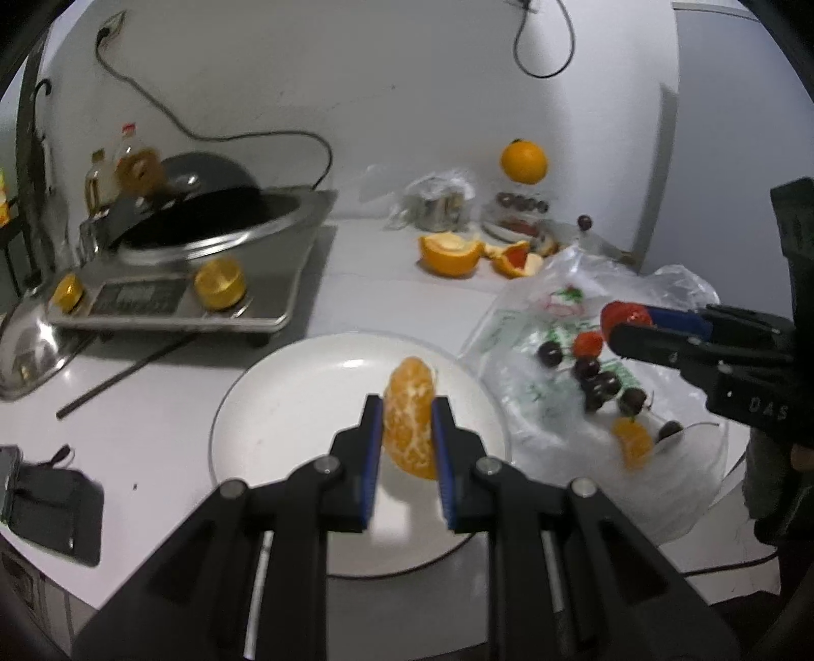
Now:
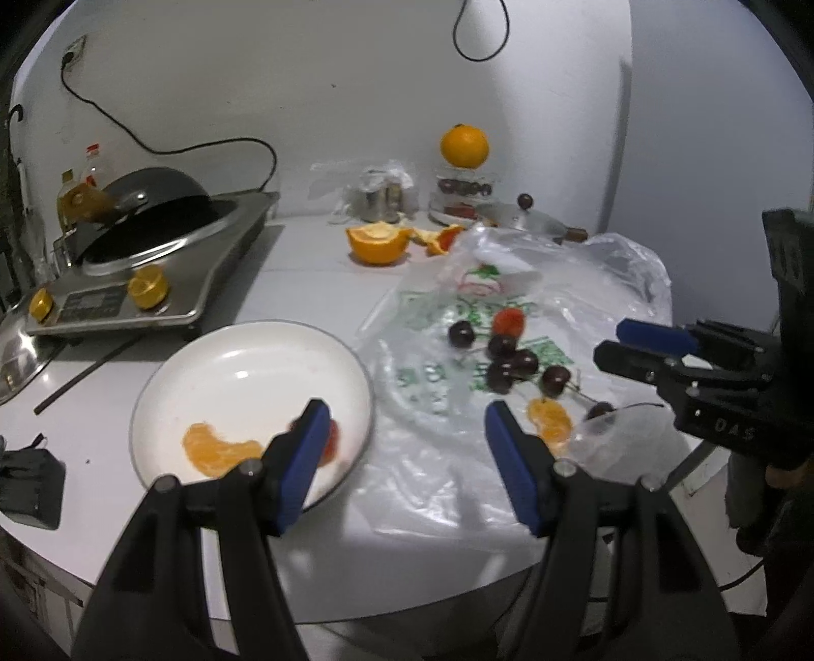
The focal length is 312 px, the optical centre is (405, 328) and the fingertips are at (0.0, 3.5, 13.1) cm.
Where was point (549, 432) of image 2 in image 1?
[634, 451]
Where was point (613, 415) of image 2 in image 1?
[680, 434]
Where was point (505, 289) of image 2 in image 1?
[584, 311]
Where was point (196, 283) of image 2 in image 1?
[279, 285]
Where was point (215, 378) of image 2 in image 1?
[314, 393]
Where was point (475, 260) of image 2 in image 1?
[565, 283]
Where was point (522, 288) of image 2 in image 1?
[596, 310]
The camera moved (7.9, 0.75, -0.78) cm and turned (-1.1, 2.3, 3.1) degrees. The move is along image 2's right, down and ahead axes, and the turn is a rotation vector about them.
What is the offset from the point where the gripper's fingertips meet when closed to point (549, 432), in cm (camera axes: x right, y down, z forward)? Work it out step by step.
Match in image 1: (634, 451)
Lens distortion: too large to triangulate
Depth: about 20.7 cm
Right of the camera: about 10.8 cm
Down from the camera: about 7.9 cm
Offset = (right, down, depth) - fingertips = (10.8, 7.9, 20.7) - (0.0, 3.5, 13.1) = (10.8, 4.4, 7.6) cm
Would the fingertips close on that exact spot? no
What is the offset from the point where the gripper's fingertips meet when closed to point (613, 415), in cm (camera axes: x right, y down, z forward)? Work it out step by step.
Match in image 1: (680, 434)
Lens distortion: too large to triangulate
Depth: about 20.6 cm
Right of the camera: about 17.0 cm
Down from the camera: about 7.1 cm
Offset = (right, down, depth) - fingertips = (17.0, 7.1, 20.6) - (0.0, 3.5, 13.1) = (17.0, 3.6, 7.5) cm
Would the fingertips close on that exact spot? no
